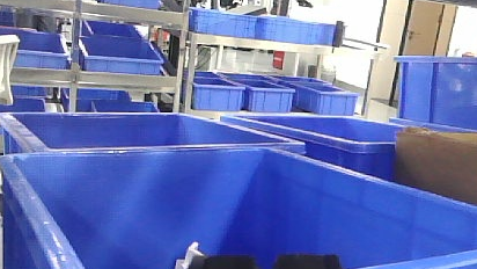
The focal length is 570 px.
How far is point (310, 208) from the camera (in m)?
0.619
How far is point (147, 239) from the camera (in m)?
0.661
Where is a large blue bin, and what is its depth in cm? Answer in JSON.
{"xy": [50, 131], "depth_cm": 101.6}
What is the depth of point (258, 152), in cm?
71.4
